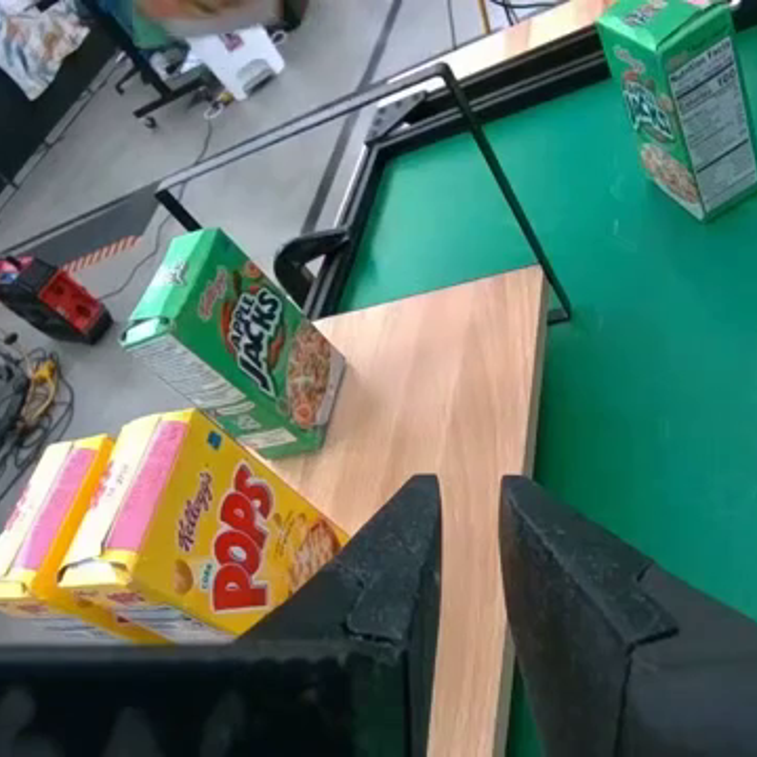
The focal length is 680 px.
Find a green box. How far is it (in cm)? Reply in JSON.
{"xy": [221, 335], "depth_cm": 35.5}
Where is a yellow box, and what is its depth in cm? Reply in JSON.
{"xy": [15, 587], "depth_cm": 25.7}
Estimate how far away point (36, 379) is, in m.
2.872
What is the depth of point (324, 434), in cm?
40.9
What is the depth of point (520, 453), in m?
0.333
